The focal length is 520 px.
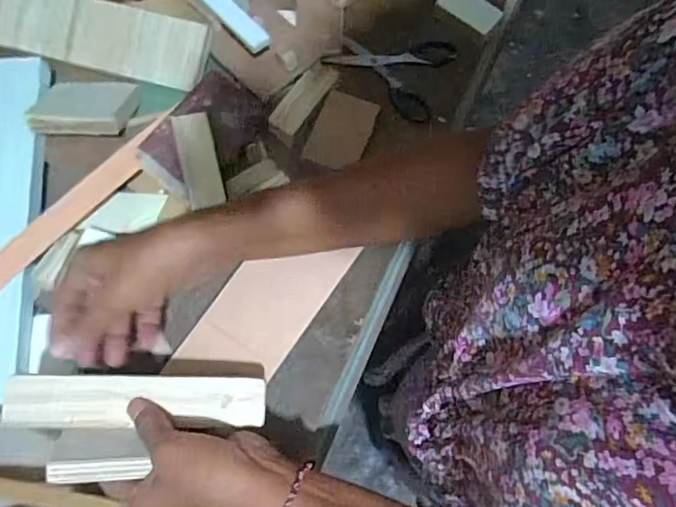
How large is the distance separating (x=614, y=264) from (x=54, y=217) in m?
0.430

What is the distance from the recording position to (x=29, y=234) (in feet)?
1.492

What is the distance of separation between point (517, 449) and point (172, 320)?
1.033 feet

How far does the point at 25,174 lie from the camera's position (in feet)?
1.594

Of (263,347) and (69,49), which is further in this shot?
(69,49)

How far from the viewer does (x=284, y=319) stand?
0.436 metres

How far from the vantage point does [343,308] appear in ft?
1.528

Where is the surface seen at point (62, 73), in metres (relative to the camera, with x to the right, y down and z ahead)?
(-0.267, -0.175, 0.530)

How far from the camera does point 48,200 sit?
1.640 feet

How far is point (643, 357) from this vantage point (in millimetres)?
214

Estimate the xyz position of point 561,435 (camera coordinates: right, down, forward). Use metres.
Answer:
(0.106, 0.086, 0.240)

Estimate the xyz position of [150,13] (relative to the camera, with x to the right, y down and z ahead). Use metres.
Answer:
(-0.180, -0.232, 0.523)

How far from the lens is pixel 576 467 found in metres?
0.226

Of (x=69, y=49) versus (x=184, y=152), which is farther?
(x=69, y=49)

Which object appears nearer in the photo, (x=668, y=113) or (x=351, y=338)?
(x=668, y=113)

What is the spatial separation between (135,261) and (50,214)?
16.9cm

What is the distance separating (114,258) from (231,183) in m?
0.152

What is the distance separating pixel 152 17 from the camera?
1.714ft

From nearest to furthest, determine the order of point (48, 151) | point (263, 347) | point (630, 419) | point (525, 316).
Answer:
point (630, 419) < point (525, 316) < point (263, 347) < point (48, 151)

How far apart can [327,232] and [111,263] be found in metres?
0.139

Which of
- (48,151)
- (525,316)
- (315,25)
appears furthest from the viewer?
(315,25)

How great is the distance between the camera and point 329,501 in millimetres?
314

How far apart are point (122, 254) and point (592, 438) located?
0.287 m
